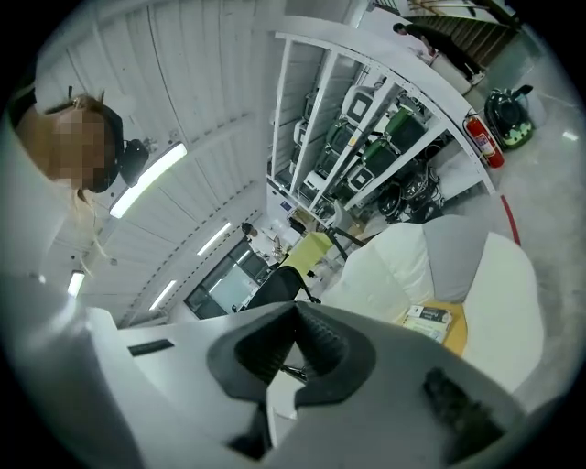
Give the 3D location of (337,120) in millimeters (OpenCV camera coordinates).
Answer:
(405, -1107, 1096)

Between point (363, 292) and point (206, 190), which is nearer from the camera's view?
point (363, 292)

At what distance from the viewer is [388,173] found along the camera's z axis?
101.7 centimetres

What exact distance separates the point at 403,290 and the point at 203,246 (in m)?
4.059

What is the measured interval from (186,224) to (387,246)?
367.3cm

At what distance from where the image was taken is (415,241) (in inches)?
18.88

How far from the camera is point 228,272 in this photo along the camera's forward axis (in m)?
4.133

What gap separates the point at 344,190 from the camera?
1702mm

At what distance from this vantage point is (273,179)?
7.743 ft

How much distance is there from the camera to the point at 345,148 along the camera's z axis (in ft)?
3.647

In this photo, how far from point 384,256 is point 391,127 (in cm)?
100.7

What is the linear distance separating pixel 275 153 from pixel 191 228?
9.086 ft

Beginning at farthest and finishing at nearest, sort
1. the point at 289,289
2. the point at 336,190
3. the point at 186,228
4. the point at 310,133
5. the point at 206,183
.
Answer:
the point at 186,228
the point at 206,183
the point at 336,190
the point at 310,133
the point at 289,289

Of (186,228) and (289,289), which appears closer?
(289,289)

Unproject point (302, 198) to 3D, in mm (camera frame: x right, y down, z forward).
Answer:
(115, -611, 2345)

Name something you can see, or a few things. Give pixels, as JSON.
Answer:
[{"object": "sofa", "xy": [499, 275]}, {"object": "book", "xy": [427, 321]}]

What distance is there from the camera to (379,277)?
0.568 meters

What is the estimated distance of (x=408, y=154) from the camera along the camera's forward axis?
0.795m
